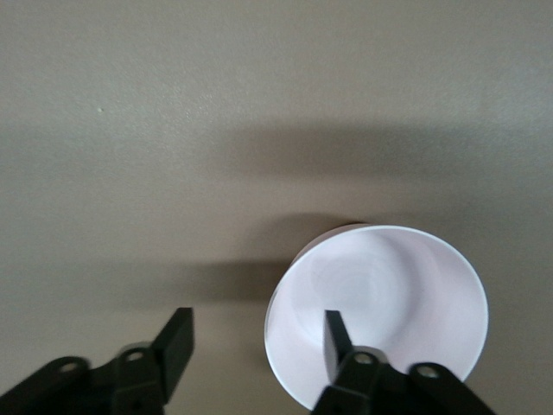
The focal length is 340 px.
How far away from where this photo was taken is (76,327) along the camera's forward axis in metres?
0.216

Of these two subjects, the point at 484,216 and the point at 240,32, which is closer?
the point at 240,32

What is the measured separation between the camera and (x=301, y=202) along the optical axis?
0.202 meters

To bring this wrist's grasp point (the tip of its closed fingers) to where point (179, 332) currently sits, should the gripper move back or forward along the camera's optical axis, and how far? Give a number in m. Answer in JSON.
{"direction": "back", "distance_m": 0.026}

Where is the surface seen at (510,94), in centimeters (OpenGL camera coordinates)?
(13.2, 6.7, -19.0)

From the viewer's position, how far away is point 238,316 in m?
0.216

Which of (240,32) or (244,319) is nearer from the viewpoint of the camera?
(240,32)

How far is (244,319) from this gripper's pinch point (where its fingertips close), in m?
0.055

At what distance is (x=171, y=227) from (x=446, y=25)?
19.4cm

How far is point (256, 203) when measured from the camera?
201 mm

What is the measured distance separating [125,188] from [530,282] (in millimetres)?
260

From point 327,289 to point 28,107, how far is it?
0.669 ft

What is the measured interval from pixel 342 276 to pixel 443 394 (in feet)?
0.377

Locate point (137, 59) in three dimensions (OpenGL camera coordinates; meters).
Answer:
(-0.078, 0.084, -0.183)

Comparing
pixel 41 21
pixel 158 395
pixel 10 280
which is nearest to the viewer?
pixel 158 395

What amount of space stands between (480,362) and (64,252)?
0.924ft

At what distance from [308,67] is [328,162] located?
0.178ft

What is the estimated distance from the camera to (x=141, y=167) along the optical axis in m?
0.196

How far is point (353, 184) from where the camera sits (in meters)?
0.200

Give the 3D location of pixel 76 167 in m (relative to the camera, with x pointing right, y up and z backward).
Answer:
(-0.119, 0.026, -0.195)

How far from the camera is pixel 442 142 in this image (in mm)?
195

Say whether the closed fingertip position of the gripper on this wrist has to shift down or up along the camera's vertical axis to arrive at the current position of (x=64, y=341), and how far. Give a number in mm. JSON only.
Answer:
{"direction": "down", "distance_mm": 24}

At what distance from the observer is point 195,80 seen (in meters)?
0.186

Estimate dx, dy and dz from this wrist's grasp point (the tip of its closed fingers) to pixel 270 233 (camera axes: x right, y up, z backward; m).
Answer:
(0.005, 0.048, -0.041)

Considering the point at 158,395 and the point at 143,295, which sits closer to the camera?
the point at 158,395

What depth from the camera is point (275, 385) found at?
0.749 feet

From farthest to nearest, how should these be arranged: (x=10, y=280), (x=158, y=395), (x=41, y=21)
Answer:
(x=10, y=280) → (x=41, y=21) → (x=158, y=395)
